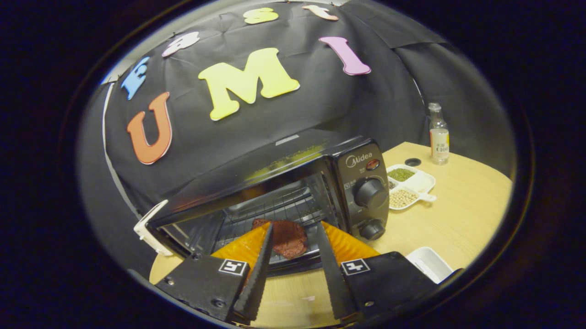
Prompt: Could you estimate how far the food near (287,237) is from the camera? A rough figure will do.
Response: Looks like 19 centimetres.

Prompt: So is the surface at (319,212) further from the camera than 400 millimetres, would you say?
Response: No

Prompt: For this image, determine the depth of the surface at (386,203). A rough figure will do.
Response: Somewhere near 14 centimetres.

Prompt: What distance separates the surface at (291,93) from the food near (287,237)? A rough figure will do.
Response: About 51 centimetres, straight-line.

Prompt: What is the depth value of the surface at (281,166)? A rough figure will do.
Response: The camera is 14 centimetres from the surface at (281,166).

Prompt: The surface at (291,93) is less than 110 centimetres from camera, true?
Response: Yes

